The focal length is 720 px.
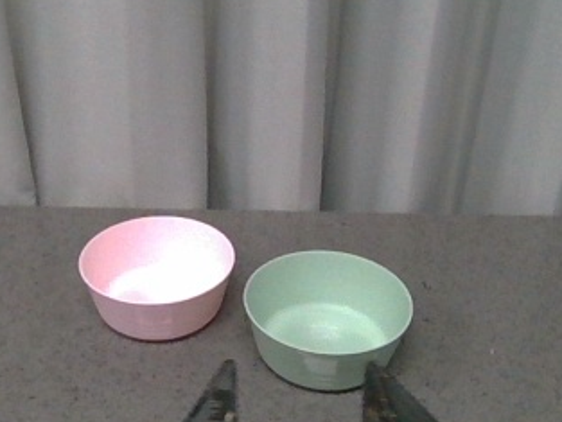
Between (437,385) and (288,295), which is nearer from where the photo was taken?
(437,385)

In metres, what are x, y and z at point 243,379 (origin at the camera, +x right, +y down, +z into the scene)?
(-0.027, 0.120, 0.507)

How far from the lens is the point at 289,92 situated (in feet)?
2.182

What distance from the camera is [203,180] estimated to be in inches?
28.43

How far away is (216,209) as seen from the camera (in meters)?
0.755

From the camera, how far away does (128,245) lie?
599mm

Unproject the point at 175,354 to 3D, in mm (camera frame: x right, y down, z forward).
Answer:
(-79, 107, 528)

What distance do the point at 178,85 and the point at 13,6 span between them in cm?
16.5

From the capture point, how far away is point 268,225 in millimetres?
701

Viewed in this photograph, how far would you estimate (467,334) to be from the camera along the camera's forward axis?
56.2 cm

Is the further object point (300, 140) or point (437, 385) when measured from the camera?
point (300, 140)

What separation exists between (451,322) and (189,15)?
0.342 meters

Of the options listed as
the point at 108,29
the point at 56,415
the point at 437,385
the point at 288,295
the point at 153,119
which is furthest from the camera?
the point at 153,119

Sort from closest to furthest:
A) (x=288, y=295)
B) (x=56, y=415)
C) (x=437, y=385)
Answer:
(x=56, y=415) < (x=437, y=385) < (x=288, y=295)

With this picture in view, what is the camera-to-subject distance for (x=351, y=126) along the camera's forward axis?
2.358ft

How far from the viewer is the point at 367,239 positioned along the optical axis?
68.4 cm

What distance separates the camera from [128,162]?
69.3cm

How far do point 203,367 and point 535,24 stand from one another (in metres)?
0.430

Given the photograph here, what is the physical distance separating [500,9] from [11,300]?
0.509m

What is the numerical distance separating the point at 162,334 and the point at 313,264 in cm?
13.0

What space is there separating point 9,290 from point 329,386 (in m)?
0.284

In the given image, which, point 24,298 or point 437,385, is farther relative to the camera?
point 24,298

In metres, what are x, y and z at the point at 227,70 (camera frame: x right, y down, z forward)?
(-0.052, -0.133, 0.679)
